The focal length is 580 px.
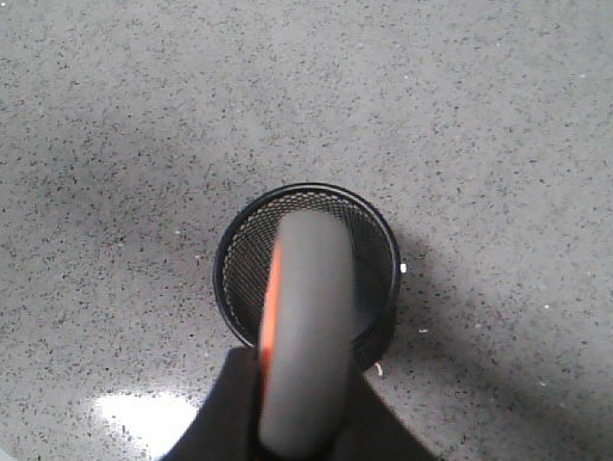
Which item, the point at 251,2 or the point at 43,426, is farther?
the point at 251,2

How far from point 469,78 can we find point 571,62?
66 millimetres

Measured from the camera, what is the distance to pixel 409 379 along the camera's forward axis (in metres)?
0.34

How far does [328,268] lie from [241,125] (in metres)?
0.35

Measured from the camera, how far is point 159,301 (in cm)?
38.2

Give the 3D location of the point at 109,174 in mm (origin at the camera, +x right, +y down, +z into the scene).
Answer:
(-144, -40, 423)

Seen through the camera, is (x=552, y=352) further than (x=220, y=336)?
No

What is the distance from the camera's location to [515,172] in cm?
37.7

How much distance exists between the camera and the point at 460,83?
0.41m

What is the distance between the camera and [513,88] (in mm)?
398

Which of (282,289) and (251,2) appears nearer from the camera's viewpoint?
(282,289)

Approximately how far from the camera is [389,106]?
0.41 m

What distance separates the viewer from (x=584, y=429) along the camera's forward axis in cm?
31.9

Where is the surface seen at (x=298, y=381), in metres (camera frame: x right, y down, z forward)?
(-0.001, 0.019, 0.075)

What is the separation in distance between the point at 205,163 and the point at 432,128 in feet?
0.52

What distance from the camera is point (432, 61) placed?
41.6cm

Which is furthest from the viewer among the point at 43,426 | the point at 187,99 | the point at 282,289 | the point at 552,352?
the point at 187,99

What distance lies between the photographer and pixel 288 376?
0.248 feet

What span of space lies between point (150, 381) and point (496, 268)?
224 millimetres

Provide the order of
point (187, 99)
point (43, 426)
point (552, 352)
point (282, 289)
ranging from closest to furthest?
1. point (282, 289)
2. point (552, 352)
3. point (43, 426)
4. point (187, 99)

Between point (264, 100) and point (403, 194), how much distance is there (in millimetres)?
125

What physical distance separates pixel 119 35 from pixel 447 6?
0.841 feet

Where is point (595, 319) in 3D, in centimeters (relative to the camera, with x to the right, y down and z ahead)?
(16.3, 5.0, 33.8)
